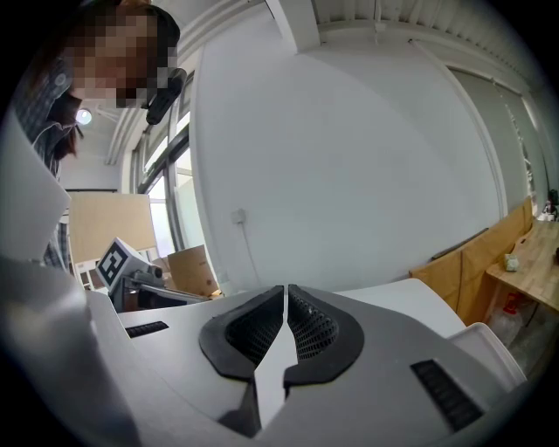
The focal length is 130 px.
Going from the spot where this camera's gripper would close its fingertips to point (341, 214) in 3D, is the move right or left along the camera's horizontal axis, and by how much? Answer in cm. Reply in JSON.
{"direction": "right", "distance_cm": 29.6}

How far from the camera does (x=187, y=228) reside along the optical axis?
1.50 meters

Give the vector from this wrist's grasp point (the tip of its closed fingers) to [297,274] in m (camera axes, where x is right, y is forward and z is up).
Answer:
(0.084, 0.622, -0.249)

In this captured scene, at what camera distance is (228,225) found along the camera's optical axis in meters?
0.87

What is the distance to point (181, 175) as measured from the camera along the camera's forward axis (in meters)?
1.65

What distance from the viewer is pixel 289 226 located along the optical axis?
0.72 metres

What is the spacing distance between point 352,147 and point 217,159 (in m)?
0.89

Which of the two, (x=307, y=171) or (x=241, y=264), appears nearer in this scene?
(x=307, y=171)

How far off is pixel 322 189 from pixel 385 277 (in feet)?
1.89

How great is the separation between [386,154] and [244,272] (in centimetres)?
111.1

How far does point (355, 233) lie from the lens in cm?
61.0

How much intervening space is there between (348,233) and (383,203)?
0.23 metres

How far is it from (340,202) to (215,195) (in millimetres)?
830

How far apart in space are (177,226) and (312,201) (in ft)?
5.91

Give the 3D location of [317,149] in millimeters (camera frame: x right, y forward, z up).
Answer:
(176, 632, 385)

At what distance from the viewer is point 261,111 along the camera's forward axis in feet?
2.31

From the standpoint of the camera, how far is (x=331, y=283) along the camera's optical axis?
662 millimetres

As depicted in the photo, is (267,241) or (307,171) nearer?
(307,171)

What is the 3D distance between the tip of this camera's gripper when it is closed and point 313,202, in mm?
604

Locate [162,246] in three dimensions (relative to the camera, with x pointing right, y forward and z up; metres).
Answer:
(-2.289, 1.925, -0.454)

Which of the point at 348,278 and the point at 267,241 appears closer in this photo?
the point at 348,278

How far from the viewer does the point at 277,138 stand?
694mm

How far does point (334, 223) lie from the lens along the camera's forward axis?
2.099ft

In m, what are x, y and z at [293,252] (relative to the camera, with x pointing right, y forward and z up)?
(0.051, 0.728, -0.171)

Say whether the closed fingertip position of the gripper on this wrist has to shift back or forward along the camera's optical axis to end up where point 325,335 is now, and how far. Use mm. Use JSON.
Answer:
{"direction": "back", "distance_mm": 44}
